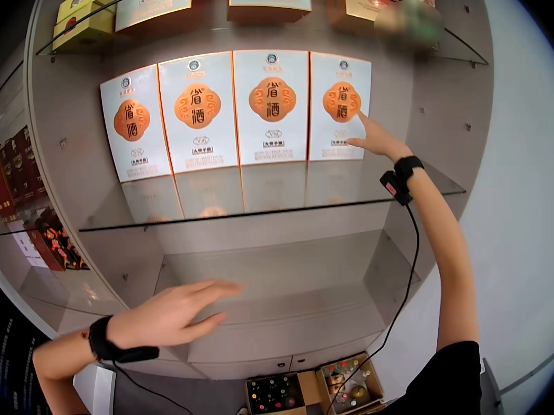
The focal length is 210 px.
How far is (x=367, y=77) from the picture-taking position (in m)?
0.450

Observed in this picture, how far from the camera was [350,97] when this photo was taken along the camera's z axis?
0.475 meters

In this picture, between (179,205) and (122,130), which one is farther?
(179,205)

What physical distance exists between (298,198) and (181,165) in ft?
1.104

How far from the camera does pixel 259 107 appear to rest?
0.454 m

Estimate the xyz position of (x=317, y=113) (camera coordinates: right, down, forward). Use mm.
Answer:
(102, -233, 487)

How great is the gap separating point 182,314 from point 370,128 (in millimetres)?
426

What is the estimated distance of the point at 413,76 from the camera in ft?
1.832

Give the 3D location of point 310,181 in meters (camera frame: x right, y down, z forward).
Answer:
(0.095, -0.074, 0.593)

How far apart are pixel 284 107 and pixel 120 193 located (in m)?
0.502

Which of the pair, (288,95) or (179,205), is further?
(179,205)

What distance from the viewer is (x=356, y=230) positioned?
905mm

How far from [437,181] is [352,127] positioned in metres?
0.354

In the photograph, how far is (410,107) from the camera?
2.086ft

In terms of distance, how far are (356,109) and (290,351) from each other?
977 mm

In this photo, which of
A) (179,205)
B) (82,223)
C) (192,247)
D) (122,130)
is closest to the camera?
(82,223)

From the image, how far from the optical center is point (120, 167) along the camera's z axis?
45.8 centimetres

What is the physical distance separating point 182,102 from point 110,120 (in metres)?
0.206

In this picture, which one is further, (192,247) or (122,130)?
(192,247)

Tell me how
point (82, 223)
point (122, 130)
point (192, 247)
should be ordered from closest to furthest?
point (82, 223), point (122, 130), point (192, 247)

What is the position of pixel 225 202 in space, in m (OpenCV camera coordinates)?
(-0.142, -0.015, 0.578)

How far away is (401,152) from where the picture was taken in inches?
12.34

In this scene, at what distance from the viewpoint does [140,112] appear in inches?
15.53
